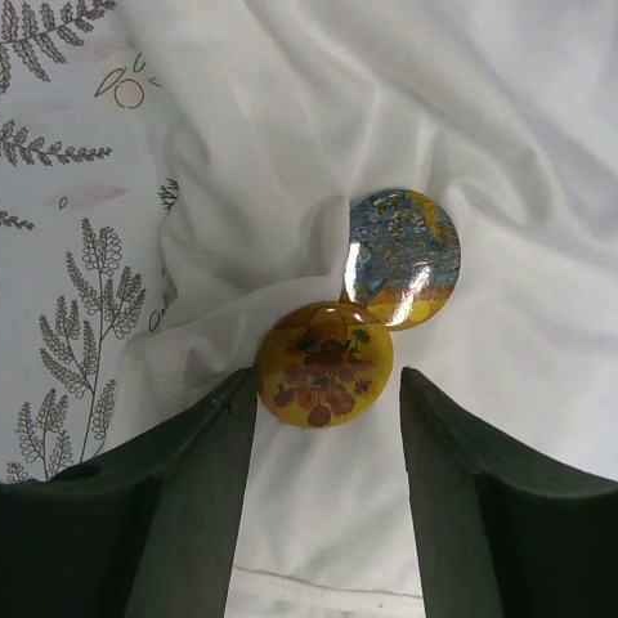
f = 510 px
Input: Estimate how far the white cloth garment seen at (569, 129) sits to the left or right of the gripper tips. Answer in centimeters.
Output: About 8.3 centimeters right.
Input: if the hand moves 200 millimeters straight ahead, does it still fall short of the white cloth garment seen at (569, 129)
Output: nope
